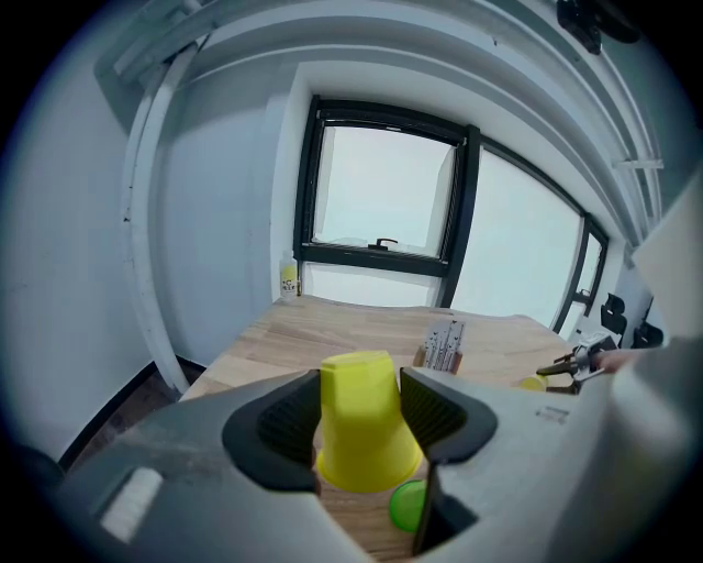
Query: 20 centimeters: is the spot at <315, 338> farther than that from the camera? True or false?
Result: True
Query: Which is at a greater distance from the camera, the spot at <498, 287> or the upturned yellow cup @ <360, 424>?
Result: The spot at <498, 287>
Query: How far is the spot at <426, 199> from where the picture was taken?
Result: 86.7 centimeters
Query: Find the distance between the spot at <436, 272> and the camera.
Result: 92.9 centimeters
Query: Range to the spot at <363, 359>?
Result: 11.3 centimeters
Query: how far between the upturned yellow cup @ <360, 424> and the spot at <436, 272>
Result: 97.6 centimeters
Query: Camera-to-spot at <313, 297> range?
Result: 68.9 centimeters
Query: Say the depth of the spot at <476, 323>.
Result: 60.7 centimeters
